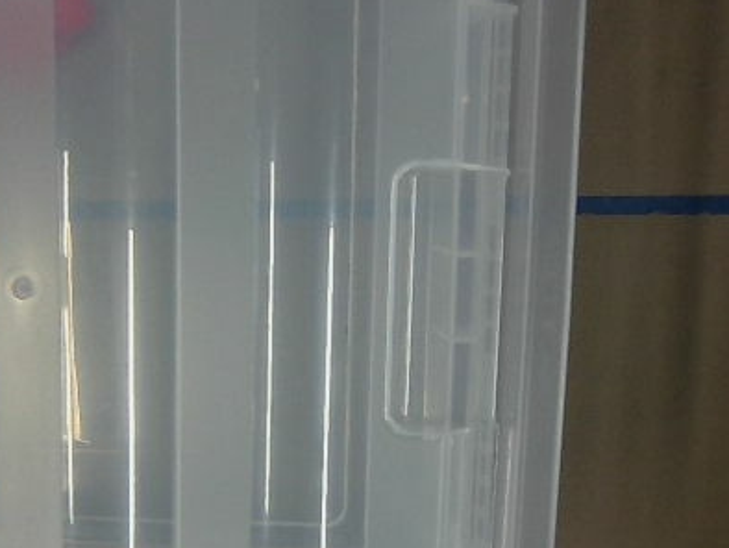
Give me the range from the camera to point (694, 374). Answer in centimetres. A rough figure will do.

45 centimetres

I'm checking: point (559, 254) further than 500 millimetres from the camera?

no

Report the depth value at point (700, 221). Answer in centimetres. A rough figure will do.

44 centimetres

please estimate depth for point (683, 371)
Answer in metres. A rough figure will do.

0.45 metres

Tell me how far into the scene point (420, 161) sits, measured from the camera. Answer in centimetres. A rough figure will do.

26 centimetres

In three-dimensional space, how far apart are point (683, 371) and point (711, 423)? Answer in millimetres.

33 millimetres

